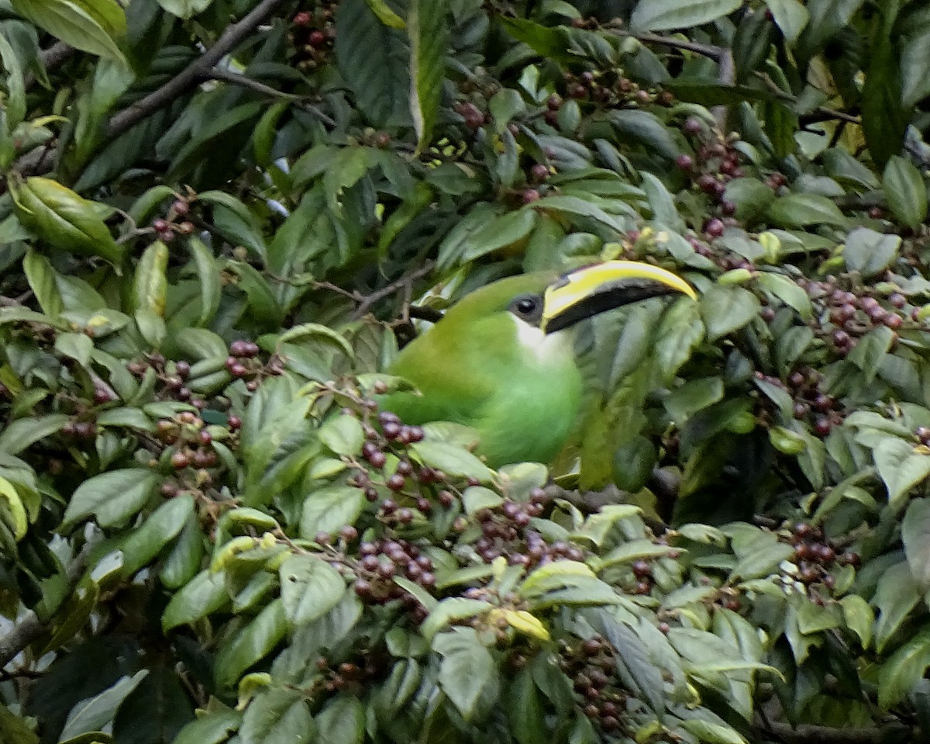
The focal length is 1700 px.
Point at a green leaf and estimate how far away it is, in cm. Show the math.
Position in the image: (883, 91)
Endpoints: (883, 163), (884, 7)
Size in pixels = sqrt((884 - 883)^2 + (163 - 7)^2) = 156 px
Real size ≈ 7.1 cm
Distance = focal length * real size / size in pixels = 1700 * 7.1 / 156 = 77.4 cm
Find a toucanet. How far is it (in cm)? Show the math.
Position in the image: (516, 356)
Endpoints: (408, 423), (656, 266)
Size in pixels = sqrt((656 - 408)^2 + (423 - 266)^2) = 294 px
Real size ≈ 14.8 cm
Distance = focal length * real size / size in pixels = 1700 * 14.8 / 294 = 85.6 cm
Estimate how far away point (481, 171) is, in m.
0.799
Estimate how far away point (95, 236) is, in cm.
70.1
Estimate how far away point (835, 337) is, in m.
0.699
